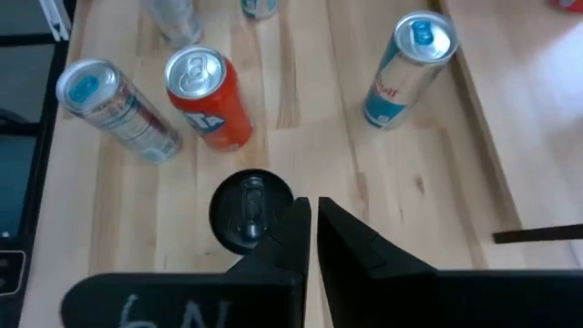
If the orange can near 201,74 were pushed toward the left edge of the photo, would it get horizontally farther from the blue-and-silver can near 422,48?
yes
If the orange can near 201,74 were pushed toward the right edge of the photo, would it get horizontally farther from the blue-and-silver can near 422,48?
no
